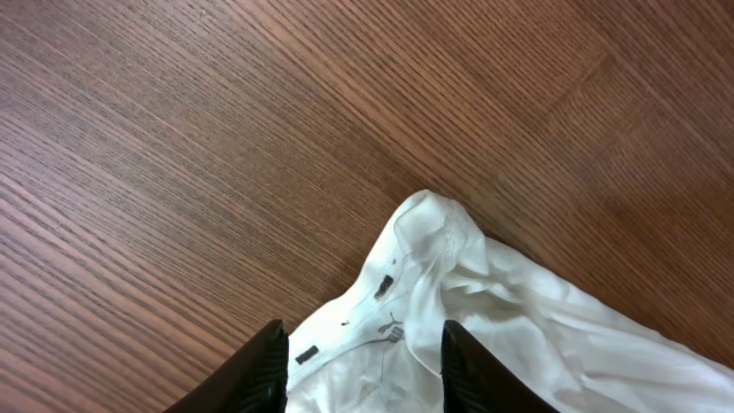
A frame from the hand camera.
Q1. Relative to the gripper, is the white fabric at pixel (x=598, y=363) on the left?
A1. no

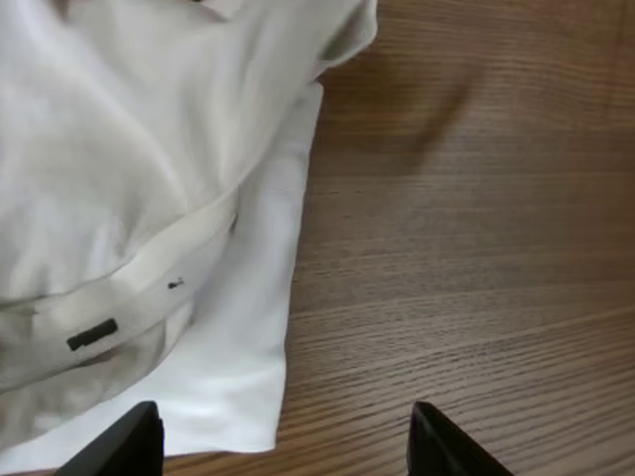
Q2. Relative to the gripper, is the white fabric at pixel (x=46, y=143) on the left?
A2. yes

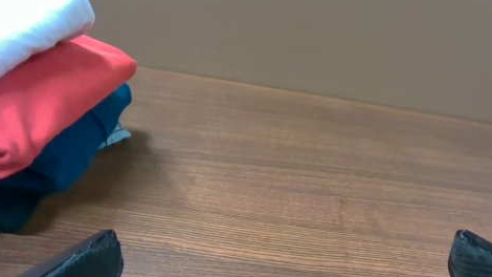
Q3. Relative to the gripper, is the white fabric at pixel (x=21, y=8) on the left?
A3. yes

